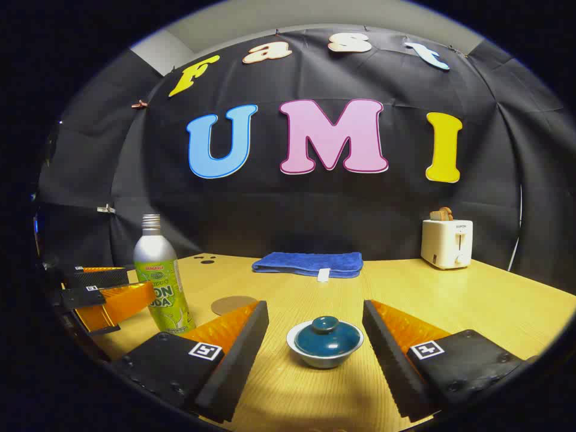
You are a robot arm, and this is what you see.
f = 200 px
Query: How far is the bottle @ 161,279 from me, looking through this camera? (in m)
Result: 0.196
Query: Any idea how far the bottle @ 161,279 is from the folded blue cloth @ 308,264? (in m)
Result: 0.482
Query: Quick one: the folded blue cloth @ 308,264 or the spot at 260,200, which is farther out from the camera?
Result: spot at 260,200
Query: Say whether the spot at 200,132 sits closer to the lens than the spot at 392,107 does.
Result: No
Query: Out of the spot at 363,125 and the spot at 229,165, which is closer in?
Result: spot at 363,125
